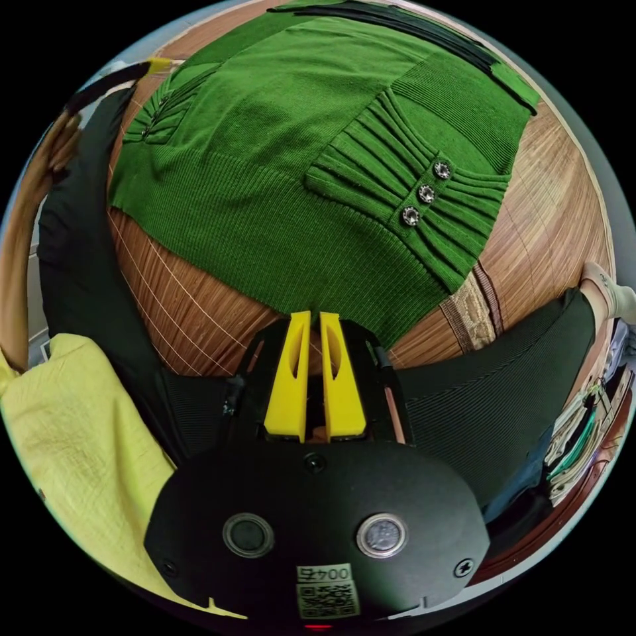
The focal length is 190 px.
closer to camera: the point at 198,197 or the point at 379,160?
The point at 379,160.
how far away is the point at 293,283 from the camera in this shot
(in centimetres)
Approx. 15.8cm.
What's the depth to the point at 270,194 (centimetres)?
Approx. 12.4cm.
